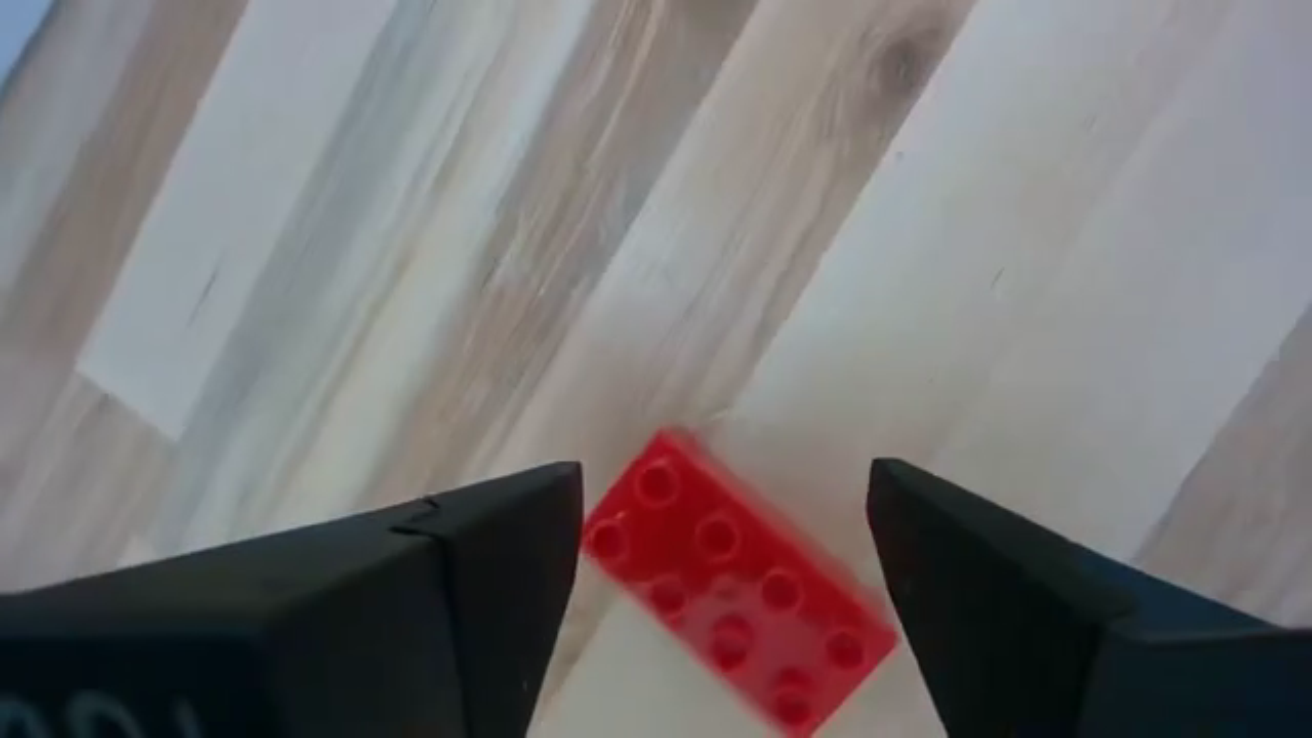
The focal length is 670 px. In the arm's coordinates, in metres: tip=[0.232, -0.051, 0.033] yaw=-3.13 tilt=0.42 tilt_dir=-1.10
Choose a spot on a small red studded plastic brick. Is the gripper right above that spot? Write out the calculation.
Small red studded plastic brick: pixel (739, 607)
Going straight down, the gripper lands at: (746, 463)
Gap right in the image ≈ 0.000 m
Gap up in the image ≈ -0.026 m
Image right, in the arm's axes = (cos(yaw), sin(yaw)) = (cos(-3.13), sin(-3.13)) = (-1.000, -0.012)
Image up, in the arm's axes = (-sin(yaw), cos(yaw)) = (0.012, -1.000)
Move = gap right × image right + gap up × image up = 0.000 × (-1.000, -0.012) + (-0.026) × (0.012, -1.000) = (0.000, 0.026) m
Target = tip + move = (0.232, -0.051) + (0.000, 0.026) = (0.232, -0.025) m
Distance to move = √(0.000² + 0.026²) = 0.026 m
Lined up (within 0.02 m)? 0.026 ≥ 0.02, so no
